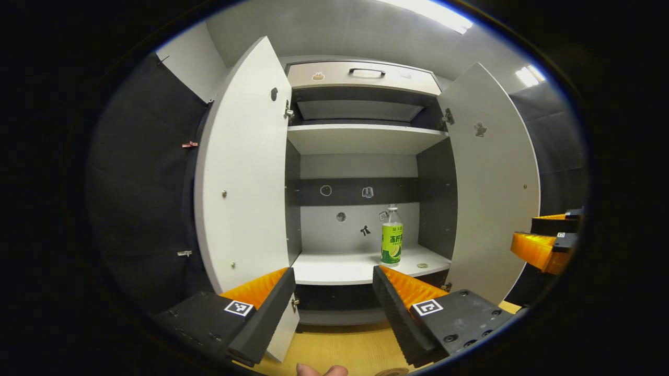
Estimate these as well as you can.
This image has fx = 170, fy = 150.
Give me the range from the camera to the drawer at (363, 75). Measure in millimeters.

Looks like 402 mm.

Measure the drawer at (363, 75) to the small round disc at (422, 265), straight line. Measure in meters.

0.693 m or so.

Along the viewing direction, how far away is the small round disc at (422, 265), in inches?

Approximately 16.4 in.

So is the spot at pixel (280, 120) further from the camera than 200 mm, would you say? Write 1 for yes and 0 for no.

1

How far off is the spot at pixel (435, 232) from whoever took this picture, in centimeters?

50.9 cm, roughly.

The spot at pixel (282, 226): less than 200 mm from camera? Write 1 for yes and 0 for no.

0

